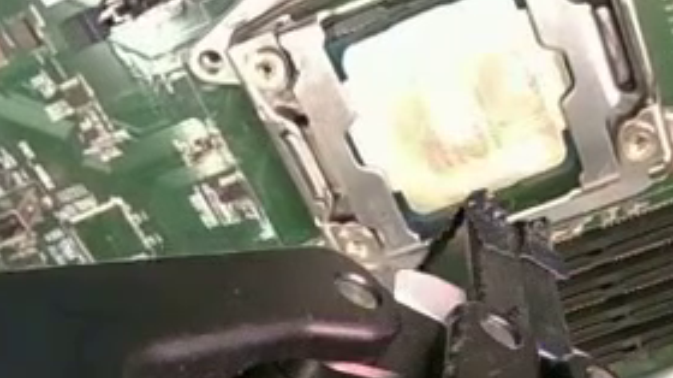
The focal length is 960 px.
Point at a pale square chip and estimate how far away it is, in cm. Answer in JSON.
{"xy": [455, 92], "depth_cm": 20.5}
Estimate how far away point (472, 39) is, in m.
0.198
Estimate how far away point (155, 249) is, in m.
0.236
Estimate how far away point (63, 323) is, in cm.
8.2
